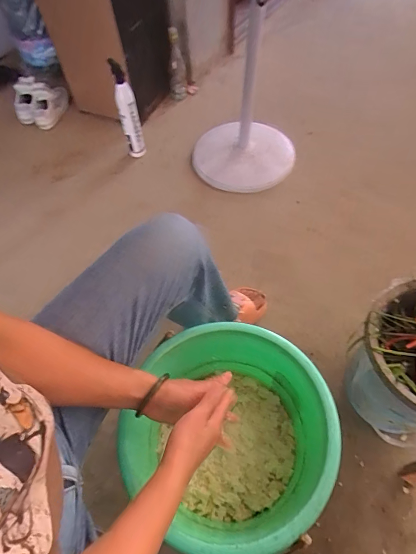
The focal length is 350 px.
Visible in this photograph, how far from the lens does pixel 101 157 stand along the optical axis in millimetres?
1570

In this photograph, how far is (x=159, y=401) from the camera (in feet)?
1.568

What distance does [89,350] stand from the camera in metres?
0.473

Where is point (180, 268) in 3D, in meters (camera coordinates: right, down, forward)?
(-0.040, -0.012, 0.500)

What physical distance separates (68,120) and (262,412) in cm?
156.2

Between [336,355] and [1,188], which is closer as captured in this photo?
[336,355]

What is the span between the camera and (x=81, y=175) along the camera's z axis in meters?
1.583

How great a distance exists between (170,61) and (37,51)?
67.0 cm

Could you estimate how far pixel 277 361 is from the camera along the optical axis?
2.047 ft

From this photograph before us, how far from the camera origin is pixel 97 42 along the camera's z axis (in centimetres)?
109.7

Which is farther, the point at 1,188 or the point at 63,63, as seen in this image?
the point at 1,188

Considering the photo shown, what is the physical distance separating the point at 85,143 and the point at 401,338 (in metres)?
1.520

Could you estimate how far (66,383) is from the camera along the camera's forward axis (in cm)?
42.6

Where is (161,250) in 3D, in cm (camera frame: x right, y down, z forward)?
(-6.7, -3.9, 50.1)

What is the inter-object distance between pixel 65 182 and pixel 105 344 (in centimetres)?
132.8

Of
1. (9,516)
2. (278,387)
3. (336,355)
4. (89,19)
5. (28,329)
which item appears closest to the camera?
(9,516)

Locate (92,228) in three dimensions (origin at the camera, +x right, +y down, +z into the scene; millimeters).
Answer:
(-508, -215, 1532)

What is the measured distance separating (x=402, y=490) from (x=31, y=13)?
202.6cm

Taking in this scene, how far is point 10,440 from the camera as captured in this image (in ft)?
0.948

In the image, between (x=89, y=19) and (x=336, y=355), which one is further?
(x=89, y=19)

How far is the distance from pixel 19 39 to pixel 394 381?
80.23 inches

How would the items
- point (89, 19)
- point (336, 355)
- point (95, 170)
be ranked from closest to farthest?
1. point (336, 355)
2. point (89, 19)
3. point (95, 170)

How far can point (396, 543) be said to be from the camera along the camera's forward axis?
688mm
